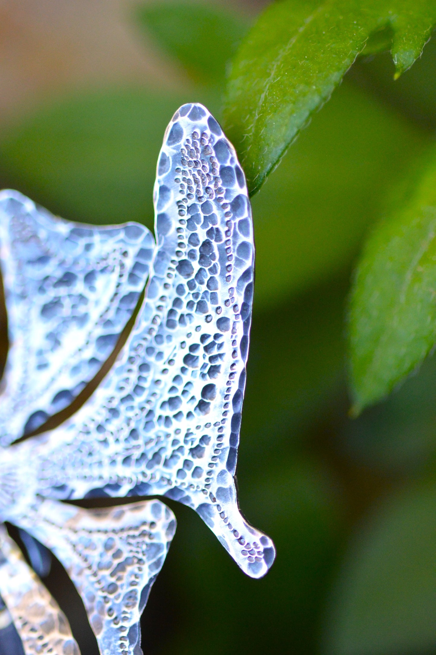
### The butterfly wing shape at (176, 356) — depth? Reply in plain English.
The range from the camera to the butterfly wing shape at (176, 356) is 87 mm.

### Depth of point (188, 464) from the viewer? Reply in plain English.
The image puts point (188, 464) at a depth of 87 mm.

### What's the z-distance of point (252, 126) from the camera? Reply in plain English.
In this image, the depth of point (252, 126) is roughly 89 mm.

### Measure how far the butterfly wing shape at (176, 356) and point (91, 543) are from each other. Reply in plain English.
The distance from the butterfly wing shape at (176, 356) to point (91, 543) is 23 mm.

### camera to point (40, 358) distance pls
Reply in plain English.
The depth of point (40, 358) is 94 mm.

